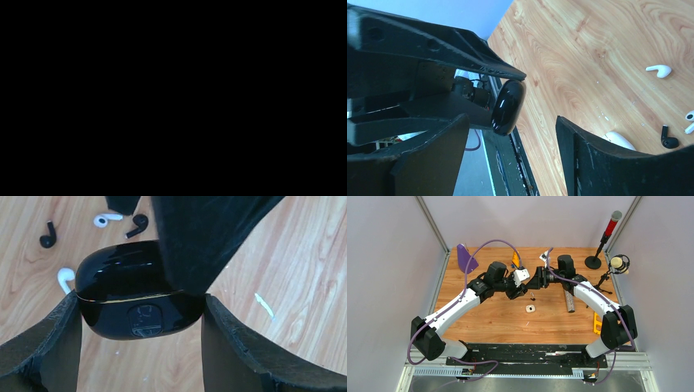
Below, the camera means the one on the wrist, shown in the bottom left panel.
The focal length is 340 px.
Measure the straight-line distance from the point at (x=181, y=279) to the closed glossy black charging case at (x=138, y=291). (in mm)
35 mm
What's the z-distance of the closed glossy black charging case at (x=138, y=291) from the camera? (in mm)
127 mm
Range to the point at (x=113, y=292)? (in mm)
127 mm
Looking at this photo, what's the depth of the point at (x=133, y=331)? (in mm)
140 mm
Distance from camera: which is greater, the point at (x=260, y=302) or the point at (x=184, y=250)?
the point at (x=260, y=302)
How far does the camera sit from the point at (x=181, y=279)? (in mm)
96 mm
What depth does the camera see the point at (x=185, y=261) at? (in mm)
92 mm
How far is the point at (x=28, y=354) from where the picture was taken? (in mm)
82 mm
